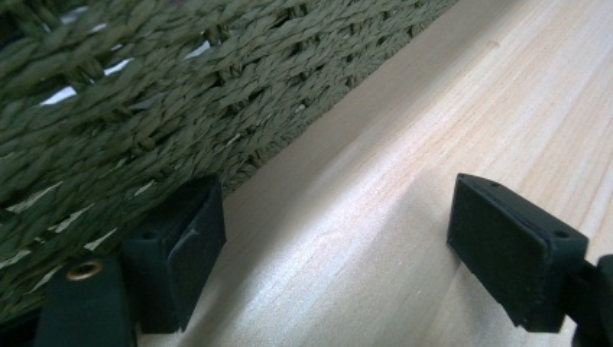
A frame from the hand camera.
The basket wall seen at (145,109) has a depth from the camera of 2.8 inches.
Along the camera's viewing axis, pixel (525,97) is 5.3 inches out.
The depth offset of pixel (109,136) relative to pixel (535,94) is -2.7 inches.
